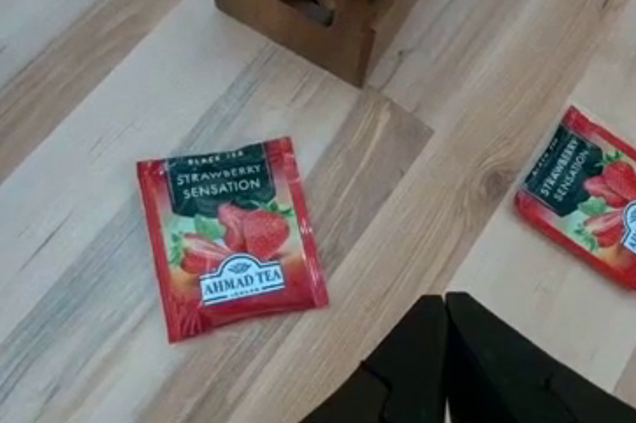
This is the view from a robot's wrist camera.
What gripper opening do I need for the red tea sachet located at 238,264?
About 62 mm

